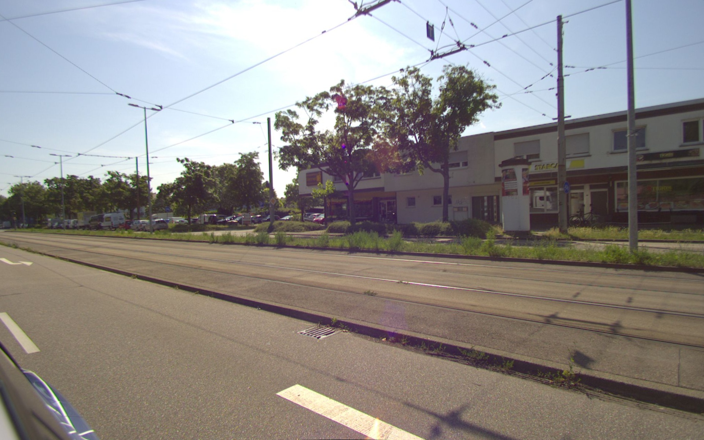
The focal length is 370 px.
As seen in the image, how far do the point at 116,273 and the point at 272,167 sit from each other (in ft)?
80.0

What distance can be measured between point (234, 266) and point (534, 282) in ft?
27.0

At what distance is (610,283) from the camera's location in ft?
22.8

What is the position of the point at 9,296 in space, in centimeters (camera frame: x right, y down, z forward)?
(-710, 159, 771)

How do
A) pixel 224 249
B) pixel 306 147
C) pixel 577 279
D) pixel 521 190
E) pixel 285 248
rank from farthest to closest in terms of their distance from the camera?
pixel 306 147, pixel 521 190, pixel 224 249, pixel 285 248, pixel 577 279

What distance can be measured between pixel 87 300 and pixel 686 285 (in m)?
11.3

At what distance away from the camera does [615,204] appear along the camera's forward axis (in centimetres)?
2422

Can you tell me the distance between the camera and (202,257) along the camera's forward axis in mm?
14179

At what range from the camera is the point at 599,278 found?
24.6 feet

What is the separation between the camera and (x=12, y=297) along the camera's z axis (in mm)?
7701

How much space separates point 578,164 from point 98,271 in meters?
26.5

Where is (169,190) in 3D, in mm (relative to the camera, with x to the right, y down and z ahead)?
(-22930, -3536, 47253)

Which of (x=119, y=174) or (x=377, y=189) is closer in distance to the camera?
(x=377, y=189)

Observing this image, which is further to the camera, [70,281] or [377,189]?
[377,189]

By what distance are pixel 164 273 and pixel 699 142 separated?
88.8ft

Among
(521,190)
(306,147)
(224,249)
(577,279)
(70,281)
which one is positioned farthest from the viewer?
(306,147)

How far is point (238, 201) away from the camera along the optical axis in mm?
49047

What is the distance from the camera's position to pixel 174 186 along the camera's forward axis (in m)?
48.8

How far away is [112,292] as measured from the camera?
26.7 ft

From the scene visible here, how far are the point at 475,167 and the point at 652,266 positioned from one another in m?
20.9

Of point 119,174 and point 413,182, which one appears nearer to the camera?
point 413,182

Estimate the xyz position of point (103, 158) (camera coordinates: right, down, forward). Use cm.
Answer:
(-1563, -378, 2351)

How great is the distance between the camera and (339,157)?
26127 mm
